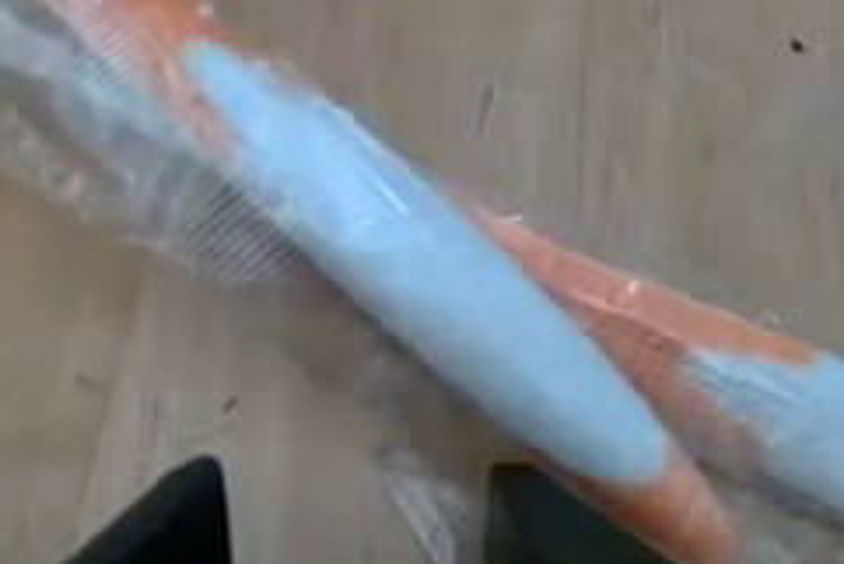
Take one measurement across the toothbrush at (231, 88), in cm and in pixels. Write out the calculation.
True span ~ 1.2 cm
Opposite edges: (180, 146), (259, 57)
Span in pixels = sqrt((259 - 180)**2 + (146 - 57)**2) = 119 px
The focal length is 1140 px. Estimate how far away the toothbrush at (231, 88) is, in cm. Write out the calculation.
Depth = focal length * true span / span in pixels = 1140 * 1.2 / 119 = 11.5 cm
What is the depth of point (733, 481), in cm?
11.1
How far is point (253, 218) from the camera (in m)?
0.108
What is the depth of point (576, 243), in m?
0.118
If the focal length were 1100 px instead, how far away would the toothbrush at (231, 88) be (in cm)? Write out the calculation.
Depth = focal length * true span / span in pixels = 1100 * 1.2 / 119 = 11.1 cm
